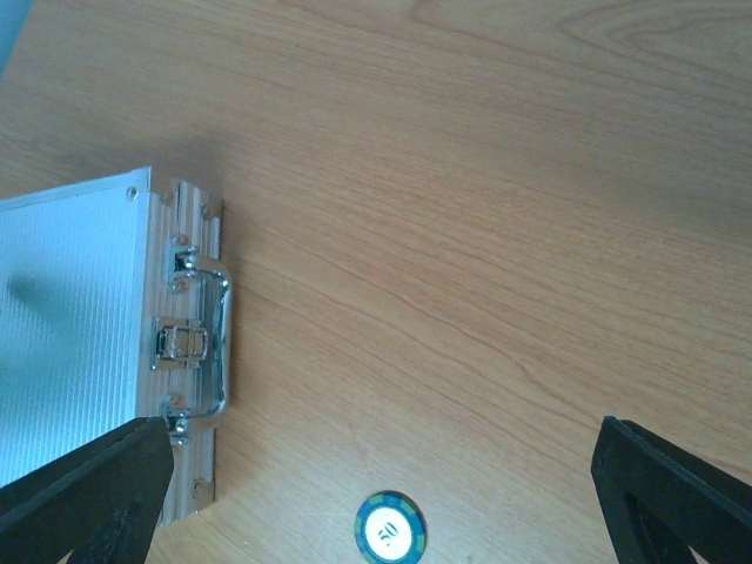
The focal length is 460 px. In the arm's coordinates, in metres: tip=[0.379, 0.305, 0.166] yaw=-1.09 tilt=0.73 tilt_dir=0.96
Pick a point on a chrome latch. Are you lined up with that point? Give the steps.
Chrome latch: pixel (181, 340)
Spot straight below the gripper: (497, 398)
Gap right in the image: about -0.169 m
Gap up in the image: about 0.029 m
Image right, in the arm's axes = (cos(yaw), sin(yaw)) = (cos(-1.09), sin(-1.09)) = (0.462, -0.887)
Image up, in the arm's axes = (-sin(yaw), cos(yaw)) = (0.887, 0.462)
Move = gap right * image right + gap up * image up = -0.169 * (0.462, -0.887) + 0.029 * (0.887, 0.462) = (-0.052, 0.163) m
New position = tip + move = (0.379, 0.305) + (-0.052, 0.163) = (0.327, 0.468) m
Length of the move = sqrt((-0.052)^2 + 0.163^2) = 0.171 m
Lined up (within 0.02 m)? 0.171 >= 0.02, so no
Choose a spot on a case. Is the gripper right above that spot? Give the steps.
Case: pixel (115, 284)
Spot straight below the gripper: (497, 398)
Gap right in the image: about -0.202 m
Gap up in the image: about 0.060 m
Image right, in the arm's axes = (cos(yaw), sin(yaw)) = (cos(-1.09), sin(-1.09)) = (0.462, -0.887)
Image up, in the arm's axes = (-sin(yaw), cos(yaw)) = (0.887, 0.462)
Move = gap right * image right + gap up * image up = -0.202 * (0.462, -0.887) + 0.060 * (0.887, 0.462) = (-0.040, 0.207) m
New position = tip + move = (0.379, 0.305) + (-0.040, 0.207) = (0.339, 0.512) m
Length of the move = sqrt((-0.040)^2 + 0.207^2) = 0.211 m
Lined up (within 0.02 m)? 0.211 >= 0.02, so no
